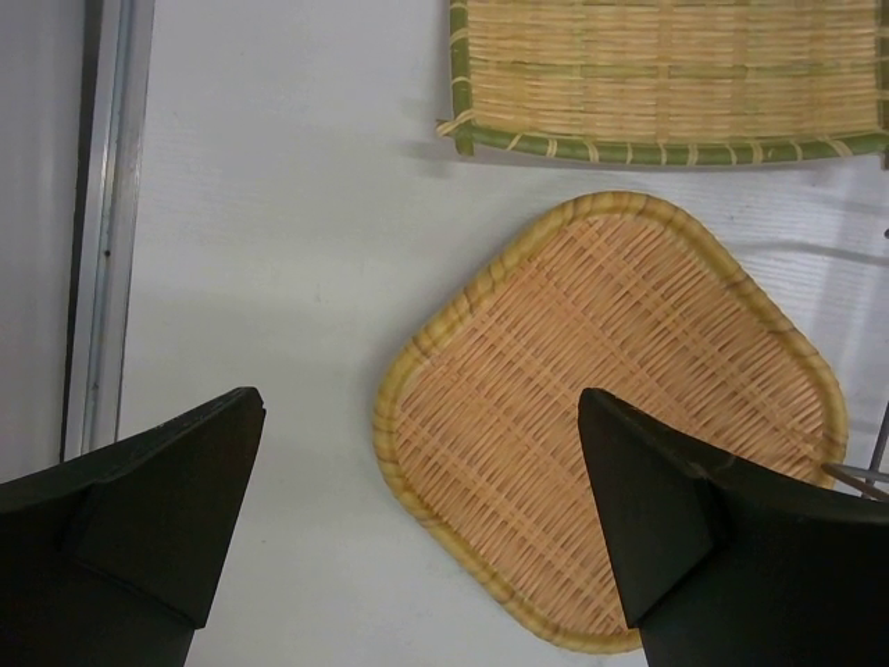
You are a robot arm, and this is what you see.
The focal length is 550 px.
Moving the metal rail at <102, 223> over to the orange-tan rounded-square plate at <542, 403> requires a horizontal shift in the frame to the right.
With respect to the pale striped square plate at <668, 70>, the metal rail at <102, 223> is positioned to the left in the frame.
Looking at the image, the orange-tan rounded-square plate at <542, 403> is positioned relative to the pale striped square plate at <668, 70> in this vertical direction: down.
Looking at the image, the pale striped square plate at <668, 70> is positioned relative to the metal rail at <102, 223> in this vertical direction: up.
